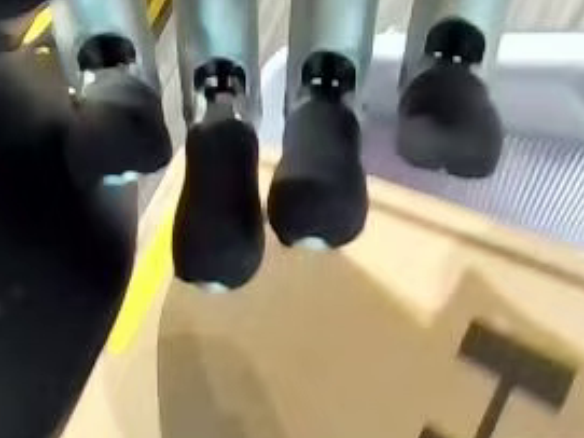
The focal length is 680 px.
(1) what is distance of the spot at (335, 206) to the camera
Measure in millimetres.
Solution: 100
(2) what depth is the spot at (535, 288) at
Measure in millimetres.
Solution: 253
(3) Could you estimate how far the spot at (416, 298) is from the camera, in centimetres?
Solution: 29.0
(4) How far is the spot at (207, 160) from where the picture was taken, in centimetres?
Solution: 10.7
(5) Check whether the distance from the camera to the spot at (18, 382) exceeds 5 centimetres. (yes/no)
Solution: Yes.
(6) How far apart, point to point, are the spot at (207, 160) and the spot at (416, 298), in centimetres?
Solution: 19.8
